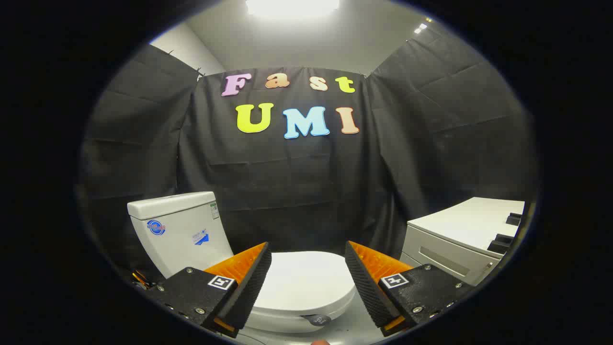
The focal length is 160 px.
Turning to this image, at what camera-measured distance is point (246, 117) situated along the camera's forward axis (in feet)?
3.939

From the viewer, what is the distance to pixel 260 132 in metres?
1.206

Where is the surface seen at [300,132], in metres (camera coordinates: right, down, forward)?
(-0.091, -0.455, 1.269)

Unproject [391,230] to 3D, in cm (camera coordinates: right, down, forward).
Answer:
(61.8, 45.5, 104.9)

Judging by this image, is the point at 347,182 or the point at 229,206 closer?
the point at 229,206

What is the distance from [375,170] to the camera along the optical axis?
1262mm

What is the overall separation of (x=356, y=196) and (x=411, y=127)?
775mm

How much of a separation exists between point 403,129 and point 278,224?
4.113 ft

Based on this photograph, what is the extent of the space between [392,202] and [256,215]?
3.399 feet

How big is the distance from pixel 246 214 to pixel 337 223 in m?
0.721

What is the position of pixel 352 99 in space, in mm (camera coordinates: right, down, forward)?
(432, -948, 1407)

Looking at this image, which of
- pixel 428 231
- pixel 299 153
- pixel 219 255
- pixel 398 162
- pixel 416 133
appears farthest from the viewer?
pixel 299 153

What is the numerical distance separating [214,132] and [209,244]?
41.95 inches

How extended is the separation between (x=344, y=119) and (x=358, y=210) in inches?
37.37

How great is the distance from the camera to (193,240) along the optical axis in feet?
1.107

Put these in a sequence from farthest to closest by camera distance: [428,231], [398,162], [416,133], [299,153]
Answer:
1. [299,153]
2. [398,162]
3. [416,133]
4. [428,231]

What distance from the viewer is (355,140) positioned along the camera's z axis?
1.327 meters

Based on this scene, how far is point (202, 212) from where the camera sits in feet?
1.390

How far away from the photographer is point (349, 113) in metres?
1.360

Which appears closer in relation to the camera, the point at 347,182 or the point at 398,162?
the point at 398,162

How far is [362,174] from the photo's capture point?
4.255 ft

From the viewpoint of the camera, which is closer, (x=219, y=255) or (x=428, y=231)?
(x=428, y=231)

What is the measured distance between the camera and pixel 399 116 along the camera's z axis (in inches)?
39.67
